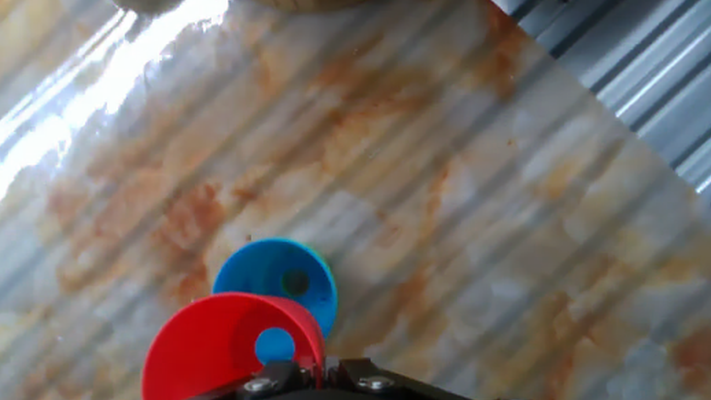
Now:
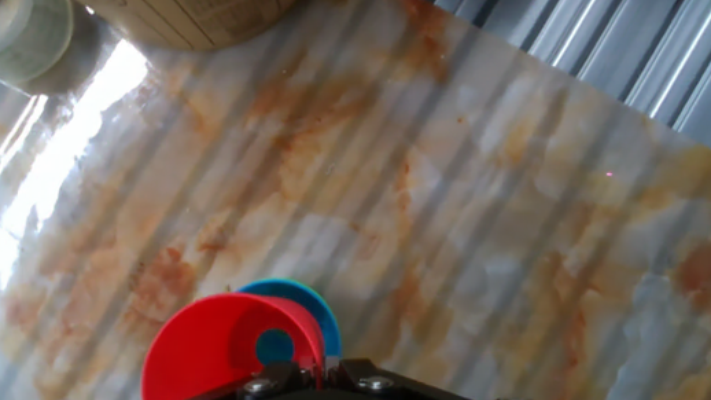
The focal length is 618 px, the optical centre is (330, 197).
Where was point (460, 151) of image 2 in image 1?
[501, 172]
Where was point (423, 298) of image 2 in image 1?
[425, 299]
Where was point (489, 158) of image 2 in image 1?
[527, 186]
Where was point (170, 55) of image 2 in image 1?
[255, 7]
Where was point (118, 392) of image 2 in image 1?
[129, 299]
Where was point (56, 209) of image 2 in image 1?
[117, 120]
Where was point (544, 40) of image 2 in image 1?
[614, 88]
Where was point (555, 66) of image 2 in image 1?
[618, 116]
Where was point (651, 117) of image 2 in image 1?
[697, 192]
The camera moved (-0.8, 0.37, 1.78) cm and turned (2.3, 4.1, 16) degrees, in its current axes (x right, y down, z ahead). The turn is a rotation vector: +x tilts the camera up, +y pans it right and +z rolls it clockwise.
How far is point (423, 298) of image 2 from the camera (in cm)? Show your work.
Match in image 1: (425, 299)
Lens distortion: small
With the camera's turn undone = (425, 299) rotated by (-2.3, -4.1, -16) degrees = (409, 299)
Disparity in x = 409 − 423 = -14 px
Pixels from centre = 409 − 330 = 79 px
Depth = (focal length × move right − pixels from centre × move ahead) ÷ disparity = (618 × (-0.8) − 79 × 1.78) ÷ (-14) = (-494.4 − 140.62) ÷ (-14) = -635.02 ÷ (-14) = 45.4 cm
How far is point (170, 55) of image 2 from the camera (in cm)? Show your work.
Match in image 1: (255, 7)
Lens distortion: small
With the camera's turn undone = (255, 7) rotated by (-2.3, -4.1, -16) degrees = (165, 65)
Disparity in y = 65 − 55 = 10 px
Pixels from centre = 65 − 197 = -132 px
Depth = (focal length × move down − pixels from centre × move ahead) ÷ disparity = (618 × 0.37 − (-132) × 1.78) ÷ 10 = (228.66 − (-234.96)) ÷ 10 = 463.62 ÷ 10 = 46.4 cm
